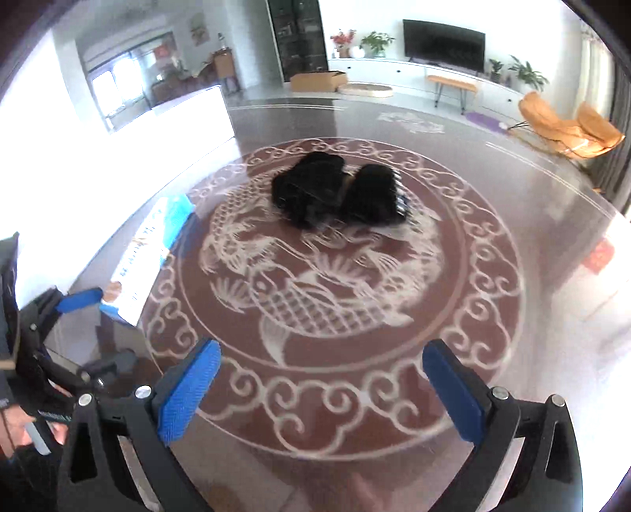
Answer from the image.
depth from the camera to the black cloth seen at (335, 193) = 153 mm
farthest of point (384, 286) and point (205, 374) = point (384, 286)
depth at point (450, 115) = 1569 mm
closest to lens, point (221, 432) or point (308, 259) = point (221, 432)
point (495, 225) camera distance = 168 mm
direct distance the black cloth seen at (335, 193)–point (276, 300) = 79 mm
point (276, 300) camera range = 153 mm
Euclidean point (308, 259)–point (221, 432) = 127 mm
